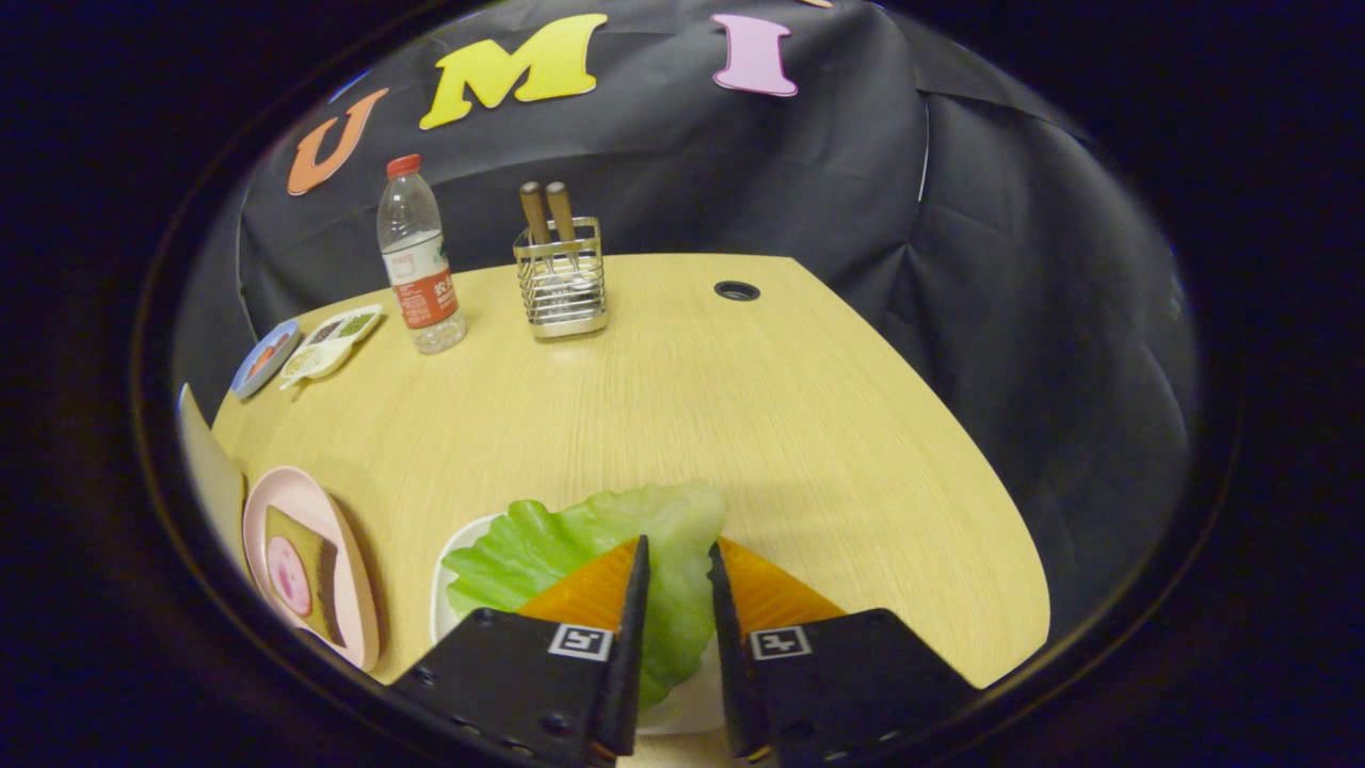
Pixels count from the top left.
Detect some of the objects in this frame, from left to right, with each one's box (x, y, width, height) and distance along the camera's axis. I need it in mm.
- wooden handled utensil: [519, 181, 32, 64], 169 mm
- wooden handled utensil: [546, 181, 33, 90], 180 mm

